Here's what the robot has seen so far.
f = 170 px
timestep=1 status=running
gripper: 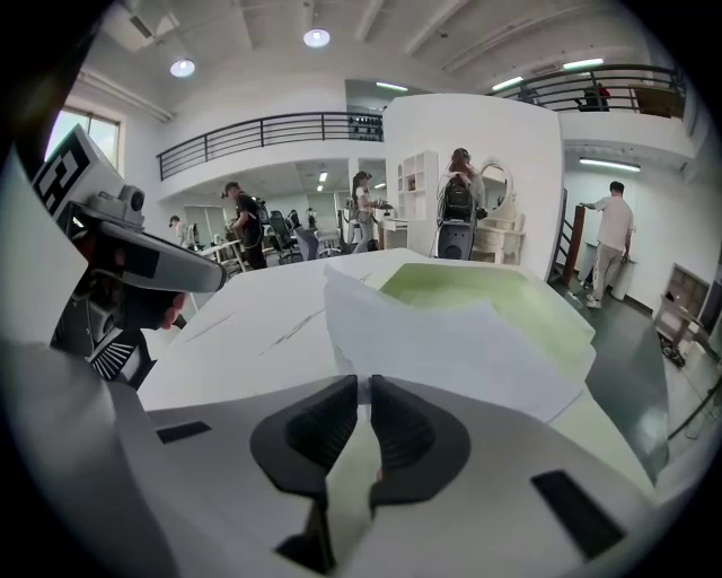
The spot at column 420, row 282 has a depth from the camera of 0.35m.
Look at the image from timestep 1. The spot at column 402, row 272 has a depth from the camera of 0.34m.
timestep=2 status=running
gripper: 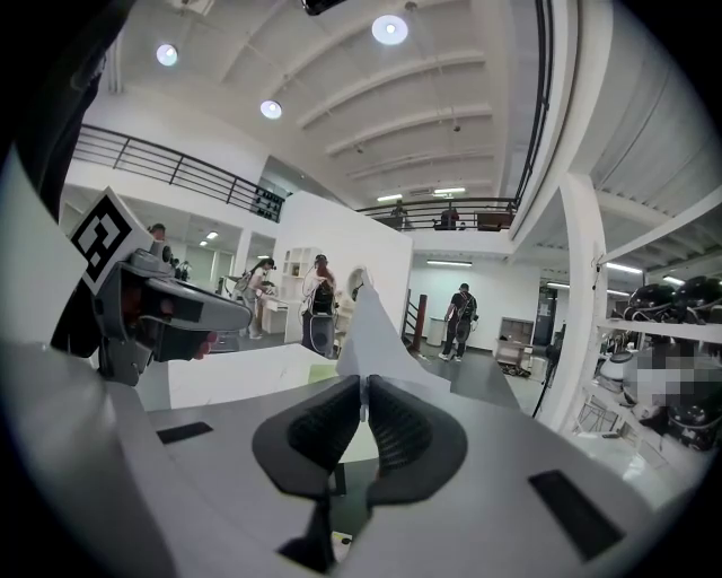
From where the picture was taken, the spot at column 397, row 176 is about 6.37m away.
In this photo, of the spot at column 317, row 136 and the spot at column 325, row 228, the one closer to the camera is the spot at column 325, row 228.
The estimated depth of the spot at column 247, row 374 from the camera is 0.57m.
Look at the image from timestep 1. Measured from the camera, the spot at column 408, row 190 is 3.00m away.
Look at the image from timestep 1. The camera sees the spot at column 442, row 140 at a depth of 2.02m.
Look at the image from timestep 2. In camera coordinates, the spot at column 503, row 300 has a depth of 3.81m.
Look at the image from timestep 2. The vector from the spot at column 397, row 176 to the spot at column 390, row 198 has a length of 1.02m.
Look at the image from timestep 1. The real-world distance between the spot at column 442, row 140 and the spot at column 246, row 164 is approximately 4.21m.
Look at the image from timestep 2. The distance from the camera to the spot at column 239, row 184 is 3.56m.
